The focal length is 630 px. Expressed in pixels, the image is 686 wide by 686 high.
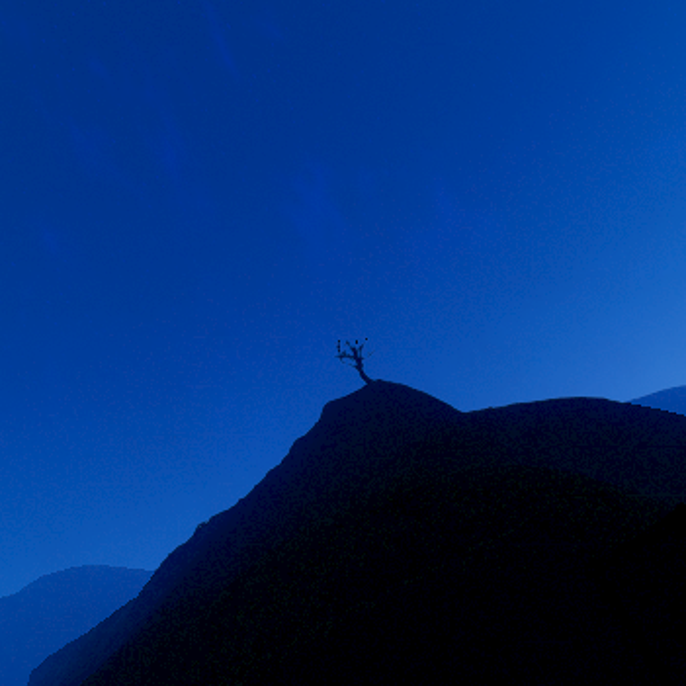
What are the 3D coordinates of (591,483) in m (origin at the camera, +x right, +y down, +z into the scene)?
(5.88, 3.42, 14.22)

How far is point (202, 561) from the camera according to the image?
36.8 m

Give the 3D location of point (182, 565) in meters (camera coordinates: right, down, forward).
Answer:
(-12.58, 17.73, 47.70)

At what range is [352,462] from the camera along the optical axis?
115 ft

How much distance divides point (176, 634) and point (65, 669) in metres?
45.9

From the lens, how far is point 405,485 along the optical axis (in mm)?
17476

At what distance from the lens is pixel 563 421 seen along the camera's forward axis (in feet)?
106

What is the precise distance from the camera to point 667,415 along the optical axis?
106 ft

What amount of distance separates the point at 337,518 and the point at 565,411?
2019cm

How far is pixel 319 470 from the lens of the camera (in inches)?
1534

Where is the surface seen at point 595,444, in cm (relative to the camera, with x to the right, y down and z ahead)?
(1284, 538, 3080)

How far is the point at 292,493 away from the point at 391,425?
7.36m

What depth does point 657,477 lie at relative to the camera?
26.2 m

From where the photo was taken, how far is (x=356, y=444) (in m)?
36.7

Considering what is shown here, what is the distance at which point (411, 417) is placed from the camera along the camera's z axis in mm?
38321
